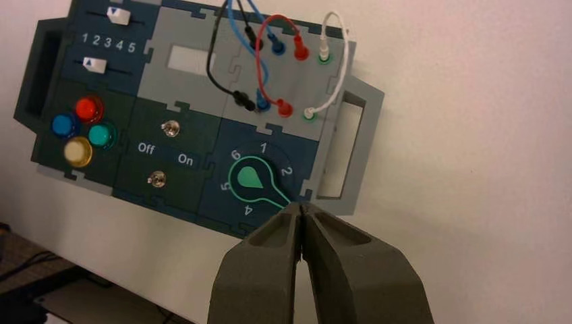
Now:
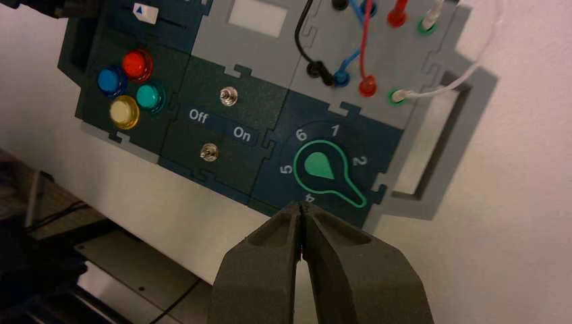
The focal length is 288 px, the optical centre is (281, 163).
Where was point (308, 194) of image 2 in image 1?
[247, 205]
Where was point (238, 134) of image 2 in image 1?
[182, 160]
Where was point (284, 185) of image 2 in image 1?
[226, 201]
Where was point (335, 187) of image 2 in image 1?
[265, 195]
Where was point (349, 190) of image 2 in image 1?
[277, 196]
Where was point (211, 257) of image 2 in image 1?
[173, 285]
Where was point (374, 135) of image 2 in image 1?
[296, 148]
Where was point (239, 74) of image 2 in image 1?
[179, 109]
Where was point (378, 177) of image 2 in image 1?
[304, 183]
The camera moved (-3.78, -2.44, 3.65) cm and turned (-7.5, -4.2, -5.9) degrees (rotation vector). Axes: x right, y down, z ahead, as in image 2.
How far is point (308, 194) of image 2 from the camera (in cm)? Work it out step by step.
Same point in image 1: (247, 205)
Lens distortion: small
With the camera's turn undone = (247, 205) rotated by (7.5, 4.2, 5.9) degrees = (266, 164)
Disparity in x = 266 − 308 = -42 px
Pixels from centre = 266 − 281 = -15 px
Depth = (focal length × move right − pixels from centre × move ahead) ÷ disparity = (288 × (-3.78) − (-15) × 3.65) ÷ (-42) = (-1088.64 − (-54.75)) ÷ (-42) = -1033.89 ÷ (-42) = 24.6 cm
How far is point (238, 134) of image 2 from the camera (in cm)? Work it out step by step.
Same point in image 1: (182, 160)
Lens distortion: small
With the camera's turn undone = (182, 160) rotated by (7.5, 4.2, 5.9) degrees = (207, 114)
Disparity in x = 207 − 238 = -31 px
Pixels from centre = 207 − 281 = -74 px
Depth = (focal length × move right − pixels from centre × move ahead) ÷ disparity = (288 × (-3.78) − (-74) × 3.65) ÷ (-31) = (-1088.64 − (-270.1)) ÷ (-31) = -818.54 ÷ (-31) = 26.4 cm
